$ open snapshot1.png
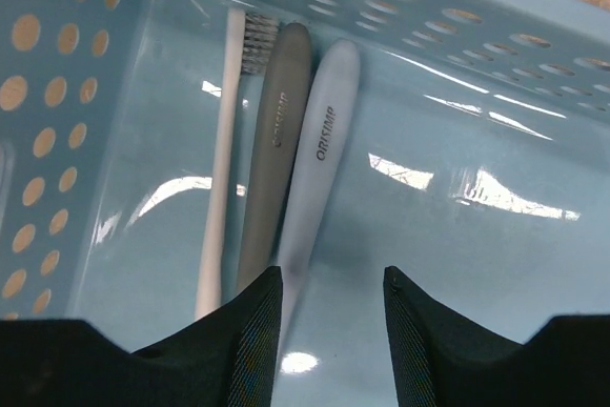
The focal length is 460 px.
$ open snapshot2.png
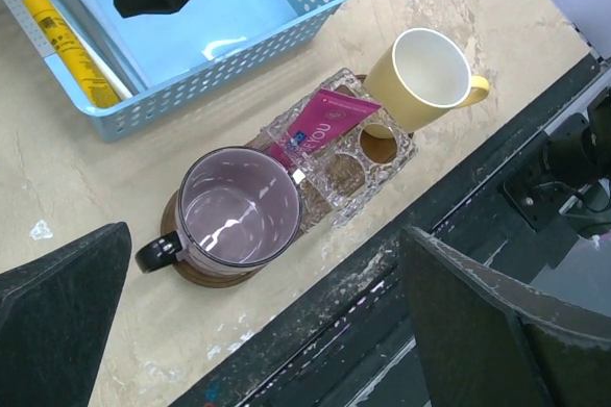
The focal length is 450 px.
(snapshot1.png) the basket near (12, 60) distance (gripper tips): 0.10 m
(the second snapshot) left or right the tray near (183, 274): left
